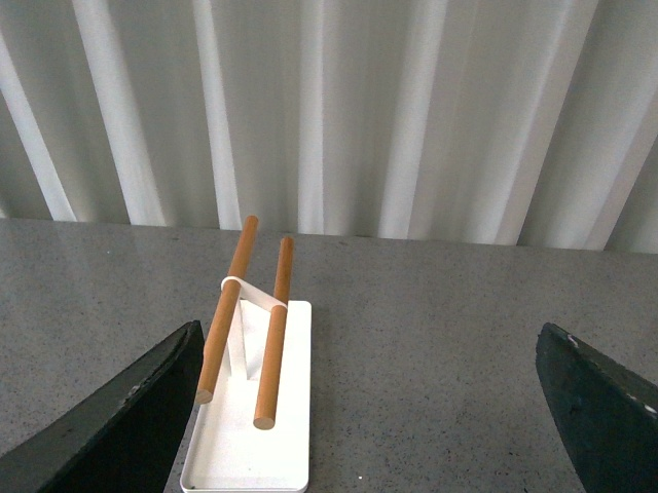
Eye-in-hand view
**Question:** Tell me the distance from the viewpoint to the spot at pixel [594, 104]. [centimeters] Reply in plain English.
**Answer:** The camera is separated from the spot at pixel [594, 104] by 59.1 centimeters.

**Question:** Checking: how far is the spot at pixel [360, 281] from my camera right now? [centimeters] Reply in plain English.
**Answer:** From where the picture was taken, the spot at pixel [360, 281] is about 60.1 centimeters away.

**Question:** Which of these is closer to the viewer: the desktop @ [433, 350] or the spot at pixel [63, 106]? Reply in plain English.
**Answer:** The nearer to the camera, of the desktop @ [433, 350] and the spot at pixel [63, 106], is the desktop @ [433, 350].

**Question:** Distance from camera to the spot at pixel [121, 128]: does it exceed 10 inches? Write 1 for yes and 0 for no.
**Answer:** 1

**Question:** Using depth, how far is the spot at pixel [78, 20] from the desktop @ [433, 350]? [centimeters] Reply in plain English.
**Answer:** The real-world distance between the spot at pixel [78, 20] and the desktop @ [433, 350] is approximately 61.9 centimeters.

